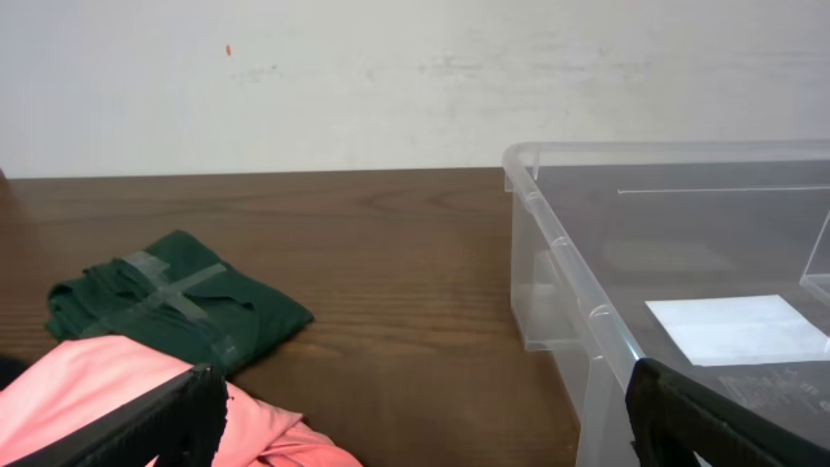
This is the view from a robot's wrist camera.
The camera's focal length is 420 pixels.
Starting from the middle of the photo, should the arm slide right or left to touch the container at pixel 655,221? Right
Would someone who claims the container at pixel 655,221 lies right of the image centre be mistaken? No
